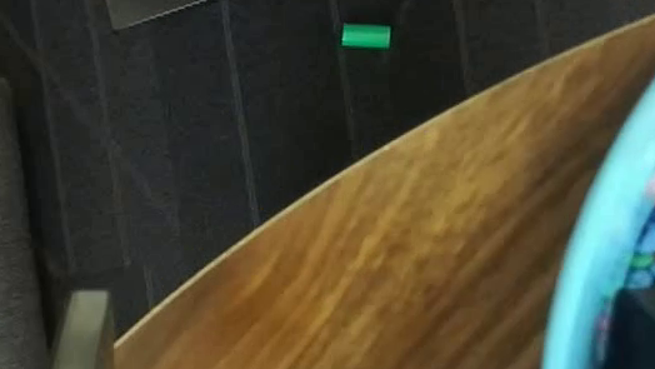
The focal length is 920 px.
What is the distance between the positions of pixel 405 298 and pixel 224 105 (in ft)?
3.47

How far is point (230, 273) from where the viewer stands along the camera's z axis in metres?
0.20

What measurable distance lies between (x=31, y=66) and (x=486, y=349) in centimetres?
115.0

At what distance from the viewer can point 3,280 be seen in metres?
0.99

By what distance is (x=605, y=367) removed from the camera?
170 mm

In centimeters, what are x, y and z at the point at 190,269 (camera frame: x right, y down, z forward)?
(-18.8, 11.6, 123.4)

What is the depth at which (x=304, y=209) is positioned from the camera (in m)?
0.20

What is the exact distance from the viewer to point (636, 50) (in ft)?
0.65

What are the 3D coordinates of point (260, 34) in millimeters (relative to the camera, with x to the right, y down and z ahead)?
(-92, -201, 1236)

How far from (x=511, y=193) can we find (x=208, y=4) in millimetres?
1079

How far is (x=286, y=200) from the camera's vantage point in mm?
1233

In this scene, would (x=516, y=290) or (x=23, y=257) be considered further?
(x=23, y=257)

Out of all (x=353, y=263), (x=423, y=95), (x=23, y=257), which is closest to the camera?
(x=353, y=263)

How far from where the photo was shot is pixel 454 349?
20.1cm

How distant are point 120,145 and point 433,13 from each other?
0.45 m

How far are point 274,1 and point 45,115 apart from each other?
352 mm

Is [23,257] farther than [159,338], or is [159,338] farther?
[23,257]

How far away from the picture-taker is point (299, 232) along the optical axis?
20.0cm

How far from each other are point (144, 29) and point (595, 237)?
1.14 metres

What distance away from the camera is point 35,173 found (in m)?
1.24

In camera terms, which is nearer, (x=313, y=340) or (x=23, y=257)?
(x=313, y=340)

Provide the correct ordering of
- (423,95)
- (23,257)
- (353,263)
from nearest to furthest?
1. (353,263)
2. (23,257)
3. (423,95)

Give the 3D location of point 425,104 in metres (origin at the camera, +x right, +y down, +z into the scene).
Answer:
(0.123, -0.104, 1.230)
